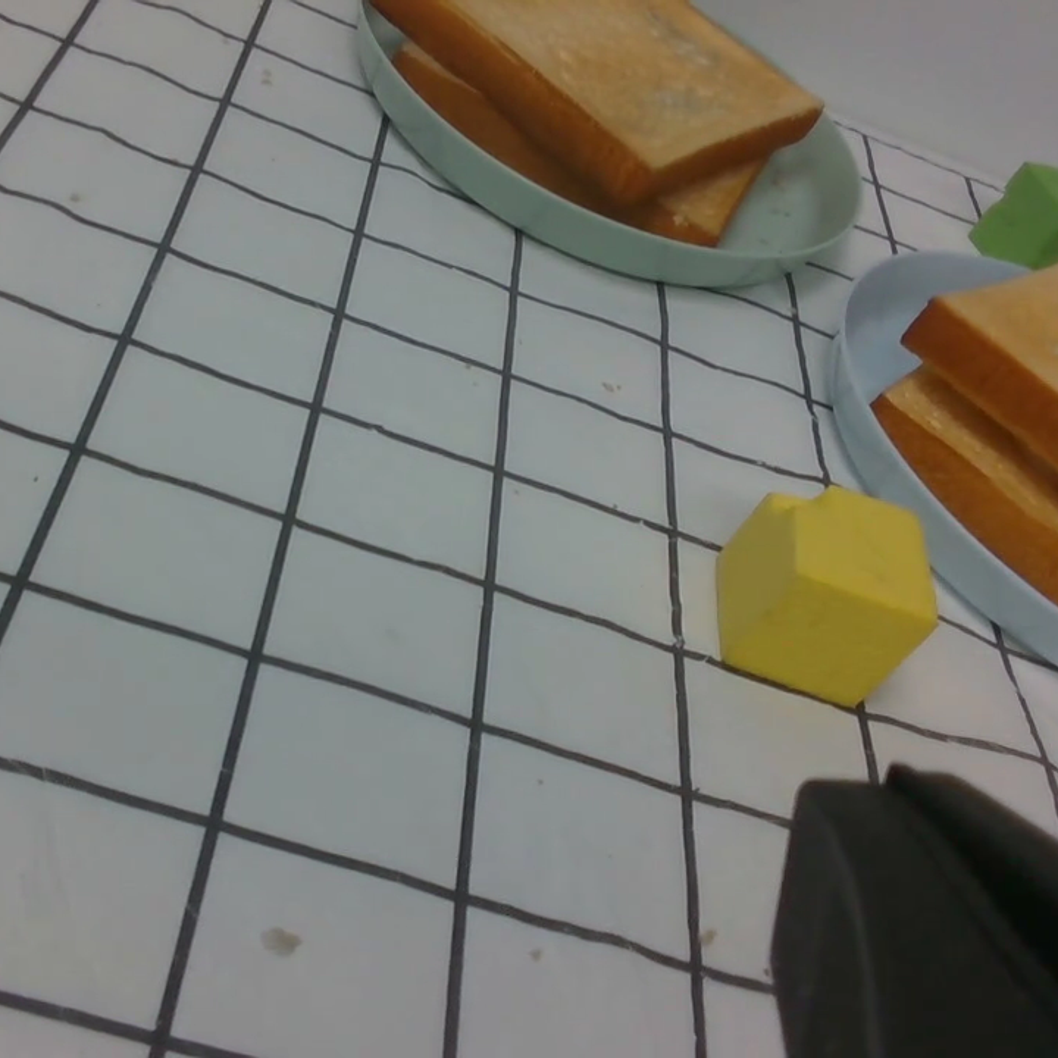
Would you mind estimating how wide the yellow cube near (823,595) is?
Around 52 mm

Which is at less depth: the yellow cube near (823,595) or the green plate near (800,204)?
The yellow cube

